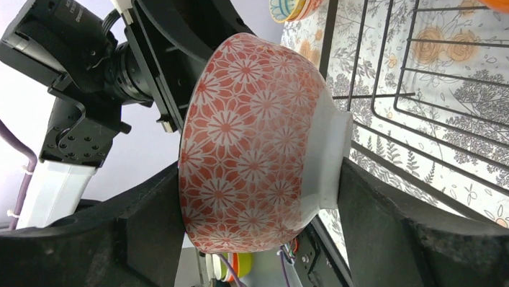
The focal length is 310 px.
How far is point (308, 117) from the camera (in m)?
0.124
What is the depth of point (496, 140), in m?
0.270
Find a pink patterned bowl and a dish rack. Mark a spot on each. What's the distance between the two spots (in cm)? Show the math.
Pink patterned bowl: pixel (268, 131), depth ≈ 11.6 cm
Dish rack: pixel (456, 95), depth ≈ 30.5 cm
Difference in the image plane ≈ 19.0 cm
Depth difference = 30.5 - 11.6 = 18.9 cm
Distance = sqrt(difference in the image plane^2 + depth difference^2) = sqrt(19.0^2 + 18.9^2) = 26.8 cm
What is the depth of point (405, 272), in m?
0.069
